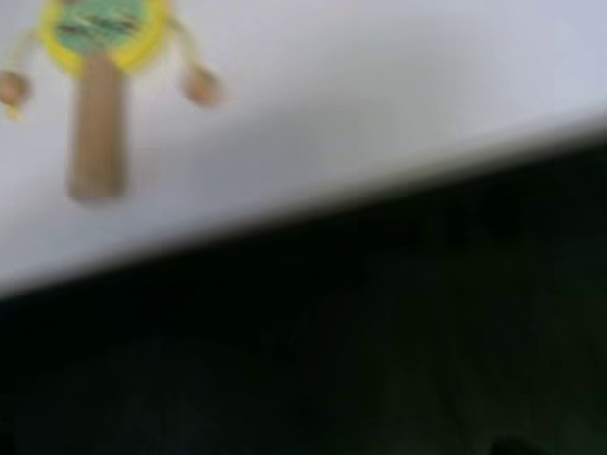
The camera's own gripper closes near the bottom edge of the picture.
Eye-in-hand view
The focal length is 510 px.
[request] The yellow rattle drum toy at pixel (96,62) — how far ahead of the fingertips along the approach axis?
Options: 138 mm | 76 mm
[reply] 138 mm
[request] In the hand cam, gripper up or down to aim squarely at the yellow rattle drum toy at pixel (96,62)?
Options: up | down
[reply] up
[request] distance left right from fingers to the yellow rattle drum toy at pixel (96,62)?
Options: 65 mm right | 65 mm left
[reply] 65 mm left
